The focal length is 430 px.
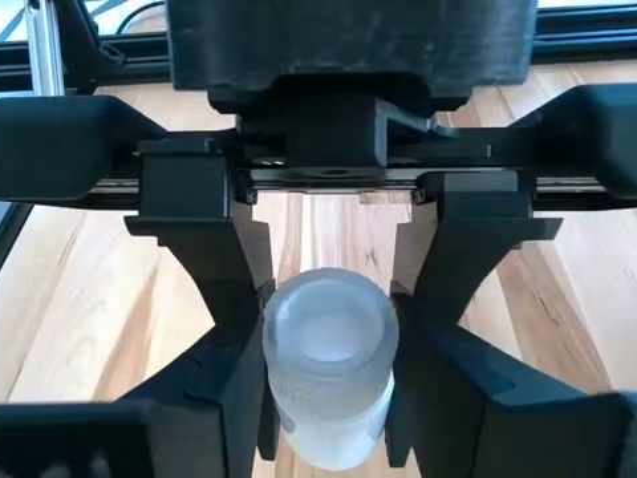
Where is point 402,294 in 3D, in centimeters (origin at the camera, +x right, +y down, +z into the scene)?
(2.1, 1.4, 11.2)

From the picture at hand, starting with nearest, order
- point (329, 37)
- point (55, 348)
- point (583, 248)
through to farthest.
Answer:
point (329, 37) → point (55, 348) → point (583, 248)

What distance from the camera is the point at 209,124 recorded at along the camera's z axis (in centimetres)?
40.0

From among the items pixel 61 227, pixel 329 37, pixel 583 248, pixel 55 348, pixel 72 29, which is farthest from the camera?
pixel 72 29

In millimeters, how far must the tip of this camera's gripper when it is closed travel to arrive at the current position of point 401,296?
19

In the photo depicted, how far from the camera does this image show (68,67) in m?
0.421

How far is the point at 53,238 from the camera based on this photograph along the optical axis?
32.0cm

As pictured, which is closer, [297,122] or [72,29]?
[297,122]

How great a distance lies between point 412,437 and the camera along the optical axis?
88mm

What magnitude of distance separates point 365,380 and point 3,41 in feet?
1.974

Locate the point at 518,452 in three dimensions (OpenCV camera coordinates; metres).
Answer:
(0.025, 0.027, 0.055)

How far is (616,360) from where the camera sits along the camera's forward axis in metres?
0.257

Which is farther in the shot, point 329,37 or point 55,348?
point 55,348

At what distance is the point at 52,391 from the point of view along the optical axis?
24.8cm

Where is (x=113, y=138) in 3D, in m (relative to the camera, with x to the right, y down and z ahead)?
(-0.047, -0.023, 0.094)

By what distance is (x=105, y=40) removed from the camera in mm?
458

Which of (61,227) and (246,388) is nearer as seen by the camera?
(246,388)

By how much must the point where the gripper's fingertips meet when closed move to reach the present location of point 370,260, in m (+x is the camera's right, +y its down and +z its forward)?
(0.033, -0.003, 0.192)

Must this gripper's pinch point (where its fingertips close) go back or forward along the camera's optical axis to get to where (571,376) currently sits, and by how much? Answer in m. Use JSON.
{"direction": "forward", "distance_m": 0.142}

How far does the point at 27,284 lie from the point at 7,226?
2.71 inches

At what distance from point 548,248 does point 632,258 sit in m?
0.052

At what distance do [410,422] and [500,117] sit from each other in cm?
36.5

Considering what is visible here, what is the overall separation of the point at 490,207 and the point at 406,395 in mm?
45

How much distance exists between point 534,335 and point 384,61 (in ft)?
0.814

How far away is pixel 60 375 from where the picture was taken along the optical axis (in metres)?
0.254

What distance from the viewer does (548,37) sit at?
0.441m

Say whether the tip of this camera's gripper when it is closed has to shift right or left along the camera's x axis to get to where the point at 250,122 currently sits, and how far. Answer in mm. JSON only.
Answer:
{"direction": "left", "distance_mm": 17}
